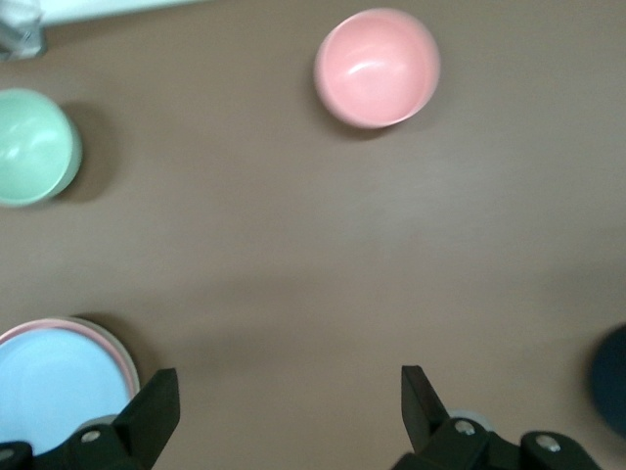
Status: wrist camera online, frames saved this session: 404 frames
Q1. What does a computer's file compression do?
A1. It encodes a file's data so that it takes up less storage space.

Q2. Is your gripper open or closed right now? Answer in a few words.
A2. It is open.

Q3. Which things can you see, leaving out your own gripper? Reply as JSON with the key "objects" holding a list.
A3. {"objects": ["pink bowl", "mint-green bowl", "stack of round dishes with a light blue one on top", "dark blue round object at the right edge", "clear object at the top left corner"]}

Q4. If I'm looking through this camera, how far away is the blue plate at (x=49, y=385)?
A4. 467 millimetres

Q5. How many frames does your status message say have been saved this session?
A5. The status message says 404 frames have been saved this session.

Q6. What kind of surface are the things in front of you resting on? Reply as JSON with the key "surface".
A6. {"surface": "smooth, plain grey-brown surface"}

